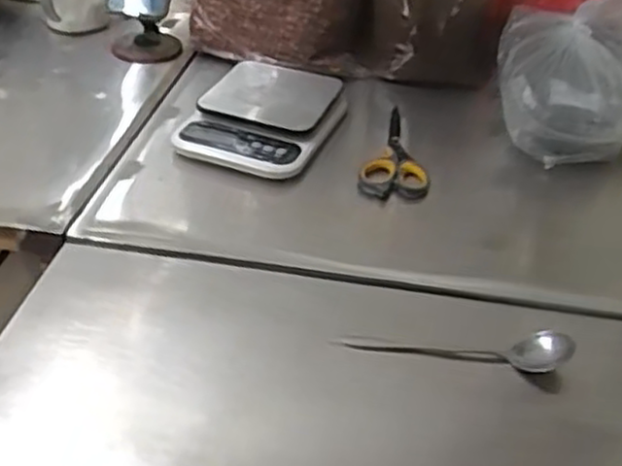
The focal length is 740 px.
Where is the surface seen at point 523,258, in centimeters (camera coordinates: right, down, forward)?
(19.6, 2.4, 67.4)

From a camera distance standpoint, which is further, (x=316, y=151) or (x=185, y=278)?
(x=316, y=151)

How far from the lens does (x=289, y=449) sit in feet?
1.704

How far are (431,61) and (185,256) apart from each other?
45.1 centimetres

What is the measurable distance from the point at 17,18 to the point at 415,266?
81.3 centimetres

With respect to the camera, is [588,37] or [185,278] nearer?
[185,278]

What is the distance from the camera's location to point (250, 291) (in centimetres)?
63.5

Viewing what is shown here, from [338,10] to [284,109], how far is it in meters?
0.179

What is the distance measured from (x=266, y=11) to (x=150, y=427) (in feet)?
1.905

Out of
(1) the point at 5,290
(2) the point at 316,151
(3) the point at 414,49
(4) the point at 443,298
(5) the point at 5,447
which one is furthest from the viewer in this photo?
(1) the point at 5,290

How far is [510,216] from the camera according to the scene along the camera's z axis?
28.43 inches

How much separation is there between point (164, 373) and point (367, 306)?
0.177 m

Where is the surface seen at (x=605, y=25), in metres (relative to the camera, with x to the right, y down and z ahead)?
(0.334, -0.235, 0.825)

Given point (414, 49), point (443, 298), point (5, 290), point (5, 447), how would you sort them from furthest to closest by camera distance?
point (5, 290) → point (414, 49) → point (443, 298) → point (5, 447)

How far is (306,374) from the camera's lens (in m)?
0.572

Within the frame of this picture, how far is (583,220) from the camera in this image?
0.721 metres

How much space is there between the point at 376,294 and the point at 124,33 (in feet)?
1.916

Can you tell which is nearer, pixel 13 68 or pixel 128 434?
pixel 128 434

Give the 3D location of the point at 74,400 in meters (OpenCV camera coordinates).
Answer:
(-0.171, 0.121, 0.540)

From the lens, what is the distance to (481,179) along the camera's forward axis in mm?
771

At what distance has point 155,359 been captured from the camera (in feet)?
1.880

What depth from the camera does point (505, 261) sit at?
0.668m

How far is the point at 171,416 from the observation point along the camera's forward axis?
1.746ft
